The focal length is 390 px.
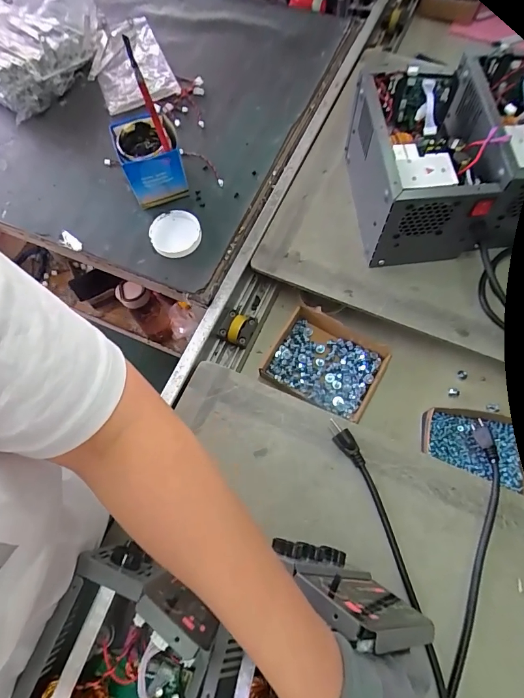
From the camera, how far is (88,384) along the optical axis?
0.220m

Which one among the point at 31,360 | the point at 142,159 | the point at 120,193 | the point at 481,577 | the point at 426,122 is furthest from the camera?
the point at 120,193

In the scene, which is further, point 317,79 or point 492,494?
point 317,79

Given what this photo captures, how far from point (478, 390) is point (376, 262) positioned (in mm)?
264

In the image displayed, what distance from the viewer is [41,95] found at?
29.26 inches

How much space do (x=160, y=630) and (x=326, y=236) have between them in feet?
1.879

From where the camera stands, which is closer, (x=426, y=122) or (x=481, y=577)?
(x=481, y=577)

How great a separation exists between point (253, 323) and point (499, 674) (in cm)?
53.3

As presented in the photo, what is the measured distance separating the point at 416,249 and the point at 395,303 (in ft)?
0.294

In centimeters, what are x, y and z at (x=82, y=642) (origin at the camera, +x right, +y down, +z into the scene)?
(-16.3, 26.7, 35.1)

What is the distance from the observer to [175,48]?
2.844 ft

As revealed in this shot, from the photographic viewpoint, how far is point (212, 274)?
0.646 m

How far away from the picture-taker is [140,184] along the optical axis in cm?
65.1

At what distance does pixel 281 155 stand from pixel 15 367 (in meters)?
0.679

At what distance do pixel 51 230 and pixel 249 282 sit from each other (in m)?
0.364

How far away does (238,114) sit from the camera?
76.2 centimetres

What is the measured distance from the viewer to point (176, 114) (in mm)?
764

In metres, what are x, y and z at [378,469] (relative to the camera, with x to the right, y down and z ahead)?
(0.158, 0.163, 0.525)

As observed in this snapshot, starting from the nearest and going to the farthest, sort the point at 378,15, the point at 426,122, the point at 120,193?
the point at 426,122 < the point at 120,193 < the point at 378,15

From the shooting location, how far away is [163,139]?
0.601 m

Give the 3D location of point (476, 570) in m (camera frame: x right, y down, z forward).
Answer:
(0.259, 0.267, 0.466)

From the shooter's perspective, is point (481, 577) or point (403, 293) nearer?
point (481, 577)

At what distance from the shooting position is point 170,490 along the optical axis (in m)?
0.249
